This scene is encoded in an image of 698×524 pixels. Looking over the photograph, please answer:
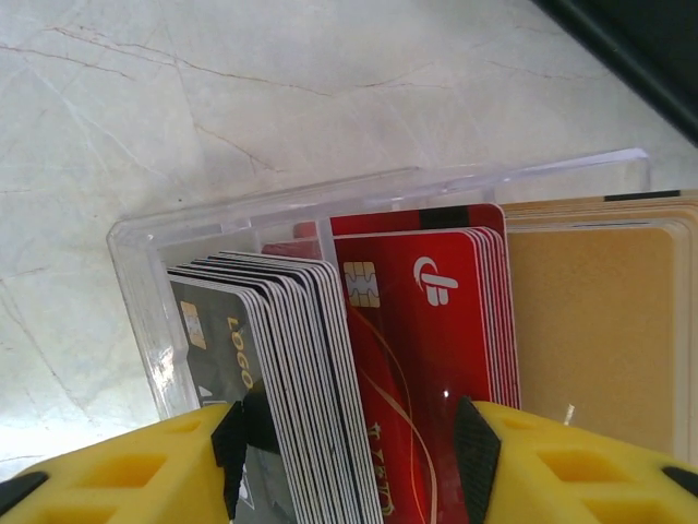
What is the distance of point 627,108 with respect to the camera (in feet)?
0.523

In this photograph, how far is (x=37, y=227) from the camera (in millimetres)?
115

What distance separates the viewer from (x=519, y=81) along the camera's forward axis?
0.146 metres

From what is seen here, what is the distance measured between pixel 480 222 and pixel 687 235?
0.121 ft

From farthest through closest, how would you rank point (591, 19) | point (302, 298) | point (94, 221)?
point (591, 19) > point (94, 221) > point (302, 298)

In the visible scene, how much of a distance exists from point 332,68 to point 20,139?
3.42 inches

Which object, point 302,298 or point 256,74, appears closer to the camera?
point 302,298

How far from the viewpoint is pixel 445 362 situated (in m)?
0.091

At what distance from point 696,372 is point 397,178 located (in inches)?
3.58

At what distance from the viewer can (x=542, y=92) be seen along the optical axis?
5.86 inches

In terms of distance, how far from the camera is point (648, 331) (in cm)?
8.4

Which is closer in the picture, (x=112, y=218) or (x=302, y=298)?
(x=302, y=298)

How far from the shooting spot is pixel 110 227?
12.0cm

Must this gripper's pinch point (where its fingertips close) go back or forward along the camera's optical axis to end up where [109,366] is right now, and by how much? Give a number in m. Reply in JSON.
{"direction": "forward", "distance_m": 0.033}

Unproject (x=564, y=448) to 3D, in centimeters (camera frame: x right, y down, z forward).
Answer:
(3.6, 3.0, 6.9)

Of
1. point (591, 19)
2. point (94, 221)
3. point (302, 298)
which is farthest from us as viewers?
point (591, 19)

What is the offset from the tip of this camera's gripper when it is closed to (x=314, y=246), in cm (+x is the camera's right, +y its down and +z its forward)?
(-0.9, -3.9, 1.2)

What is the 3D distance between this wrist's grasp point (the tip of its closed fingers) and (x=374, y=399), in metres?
0.013

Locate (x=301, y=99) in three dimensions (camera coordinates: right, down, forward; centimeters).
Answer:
(-1.3, -4.9, 12.8)

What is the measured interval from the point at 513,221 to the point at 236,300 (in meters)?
0.066

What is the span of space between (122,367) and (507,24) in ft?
0.537

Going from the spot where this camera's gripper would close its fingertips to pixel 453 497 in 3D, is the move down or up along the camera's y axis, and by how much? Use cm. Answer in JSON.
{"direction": "down", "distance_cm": 1.9}

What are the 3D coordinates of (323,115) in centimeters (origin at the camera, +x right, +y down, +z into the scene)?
(-0.6, -4.5, 13.0)

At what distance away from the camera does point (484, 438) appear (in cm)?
7.5

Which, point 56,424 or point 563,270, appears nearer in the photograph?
point 563,270

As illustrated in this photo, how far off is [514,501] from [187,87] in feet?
0.402

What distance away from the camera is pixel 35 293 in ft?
0.385
